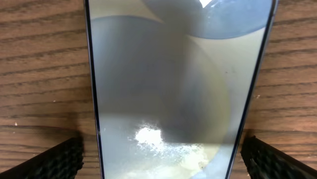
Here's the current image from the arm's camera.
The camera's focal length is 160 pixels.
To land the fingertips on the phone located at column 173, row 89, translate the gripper 0.8cm to the right, 3.8cm up and 0.1cm back.
